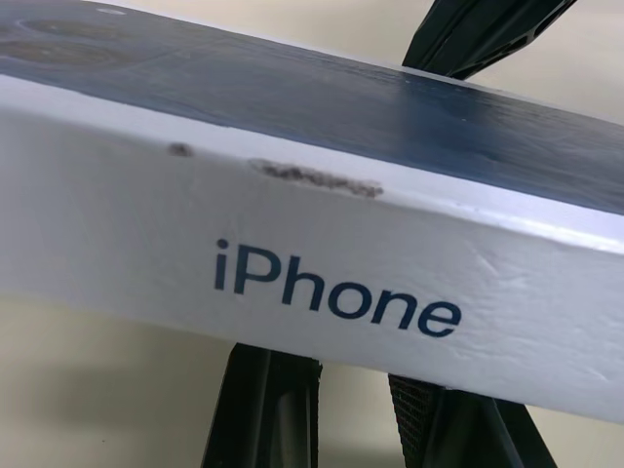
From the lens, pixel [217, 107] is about 55 millimeters away.
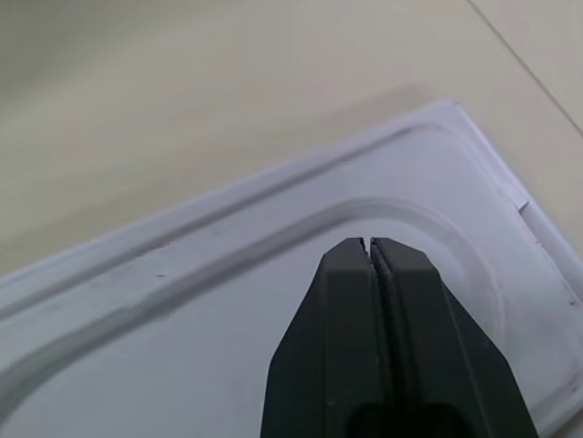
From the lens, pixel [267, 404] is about 63 millimeters away.
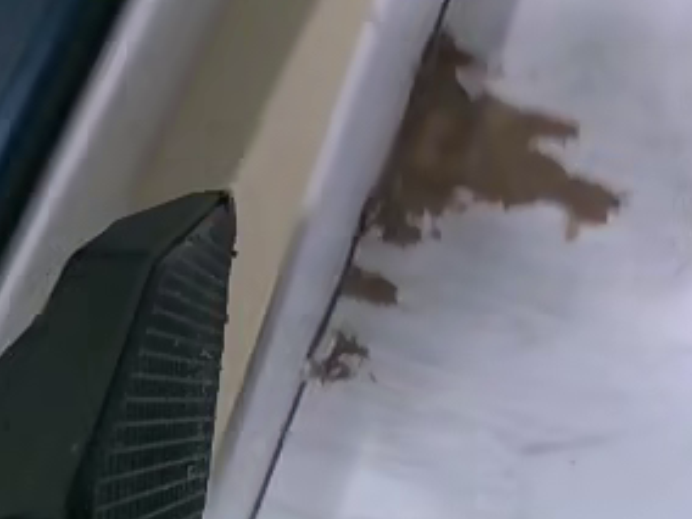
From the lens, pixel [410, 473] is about 128 millimeters away.
